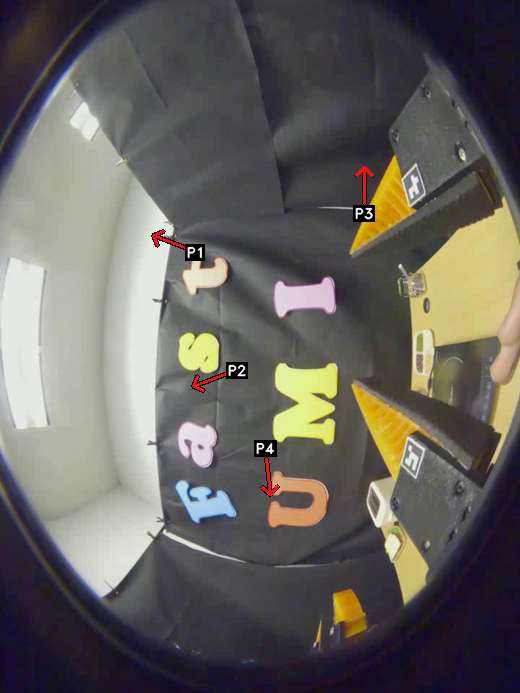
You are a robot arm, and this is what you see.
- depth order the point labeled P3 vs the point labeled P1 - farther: the point labeled P1
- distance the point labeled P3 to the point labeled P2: 1.37 meters
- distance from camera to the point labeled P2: 1.17 meters
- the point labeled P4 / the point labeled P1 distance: 2.12 meters
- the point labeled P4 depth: 0.96 meters
